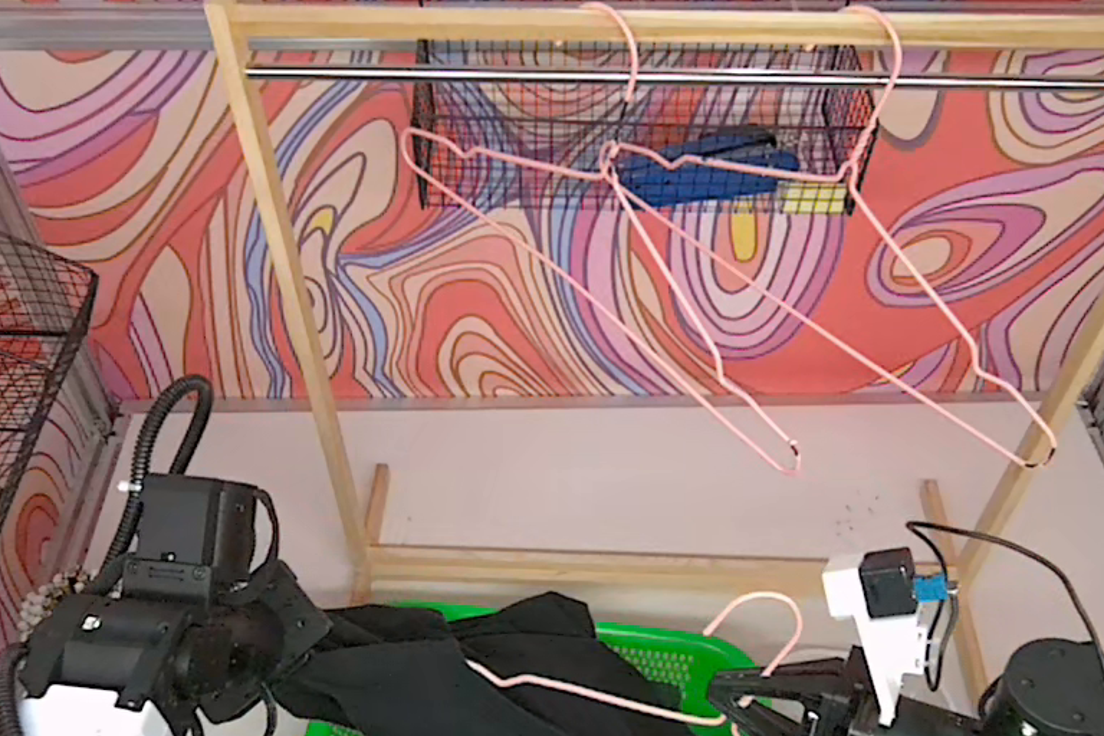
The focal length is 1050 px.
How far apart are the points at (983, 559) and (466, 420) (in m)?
0.600
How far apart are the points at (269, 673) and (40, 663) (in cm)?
18.9
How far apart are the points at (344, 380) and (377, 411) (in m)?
0.055
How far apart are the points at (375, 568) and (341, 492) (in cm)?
13.4
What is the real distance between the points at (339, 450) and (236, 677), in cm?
31.9
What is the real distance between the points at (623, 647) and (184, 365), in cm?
64.4
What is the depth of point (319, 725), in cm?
86.4
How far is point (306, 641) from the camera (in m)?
0.694
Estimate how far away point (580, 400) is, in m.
1.266
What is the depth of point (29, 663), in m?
0.511
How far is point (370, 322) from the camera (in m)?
1.184
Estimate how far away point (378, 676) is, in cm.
70.8
